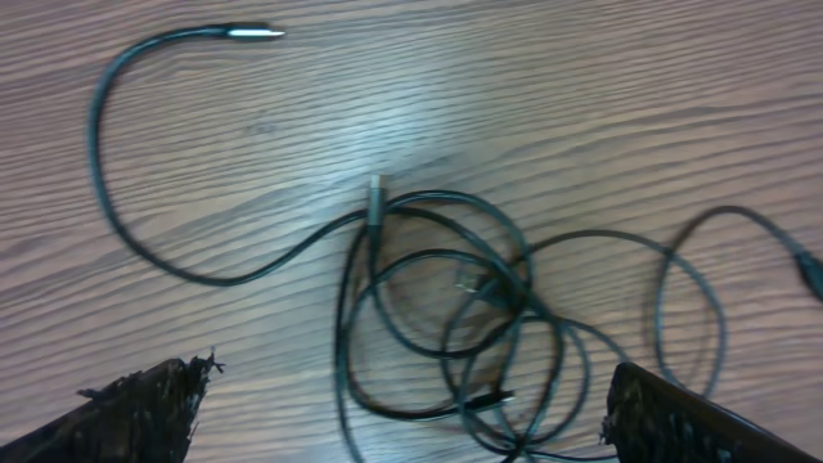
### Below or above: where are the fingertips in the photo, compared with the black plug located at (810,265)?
below

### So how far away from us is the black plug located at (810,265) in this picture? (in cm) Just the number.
27.4

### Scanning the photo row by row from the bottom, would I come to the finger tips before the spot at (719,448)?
no

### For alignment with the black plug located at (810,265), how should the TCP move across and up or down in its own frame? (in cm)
right: 26.6 / down: 6.4

